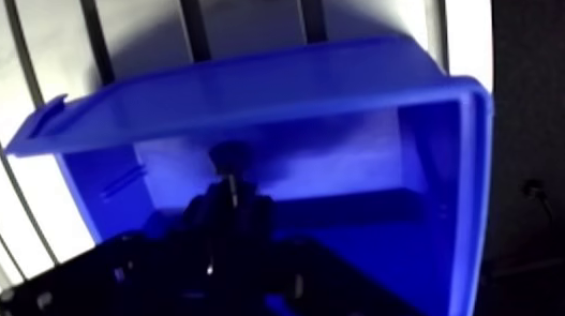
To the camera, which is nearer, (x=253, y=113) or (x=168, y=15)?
(x=253, y=113)

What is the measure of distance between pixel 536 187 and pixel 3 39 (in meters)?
1.375

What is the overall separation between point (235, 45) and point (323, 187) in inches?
3.05

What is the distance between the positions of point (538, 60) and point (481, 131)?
1.107 meters

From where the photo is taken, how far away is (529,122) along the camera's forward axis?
3.424 ft

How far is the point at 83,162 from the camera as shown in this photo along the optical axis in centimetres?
17.0

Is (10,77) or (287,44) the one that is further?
(10,77)

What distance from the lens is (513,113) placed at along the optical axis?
3.407ft

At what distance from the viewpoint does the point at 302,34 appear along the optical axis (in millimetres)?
163

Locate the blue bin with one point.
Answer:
(272,86)

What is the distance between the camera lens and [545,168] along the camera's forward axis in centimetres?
111.1

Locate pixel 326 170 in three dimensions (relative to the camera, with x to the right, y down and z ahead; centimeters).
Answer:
(2.0, 0.6, 18.9)

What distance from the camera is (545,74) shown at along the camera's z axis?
3.174 ft

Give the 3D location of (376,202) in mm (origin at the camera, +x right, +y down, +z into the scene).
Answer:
(45, 22, 192)

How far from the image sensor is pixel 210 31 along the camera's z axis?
6.55 inches

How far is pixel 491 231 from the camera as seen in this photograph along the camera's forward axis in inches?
49.02

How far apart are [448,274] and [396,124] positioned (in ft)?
0.234

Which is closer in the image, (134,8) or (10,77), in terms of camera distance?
(134,8)
